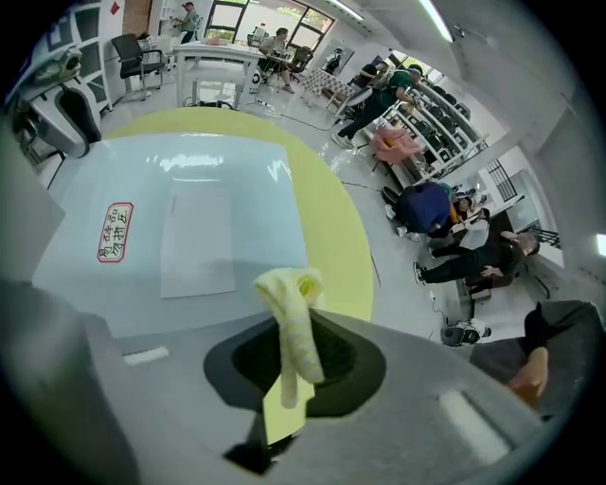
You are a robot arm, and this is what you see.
The distance from the camera to the spot at pixel (330, 139) is 1.98 metres.
The distance from the camera to the spot at pixel (391, 284) is 1.36 metres.
The distance from the camera to the spot at pixel (414, 146) is 1.89 metres.
The distance from the camera to the spot at pixel (400, 193) is 2.41 metres.
The distance from the camera to the spot at pixel (248, 111) is 1.44 metres.
The distance from the camera to the spot at pixel (392, 192) is 1.99 metres.
The Euclidean distance from the spot at pixel (392, 192) to the spot at pixel (400, 193) measures 0.67 metres.
Measured in 3D, the distance from the spot at pixel (248, 111) to the spot at pixel (330, 139) is 1.29 metres.
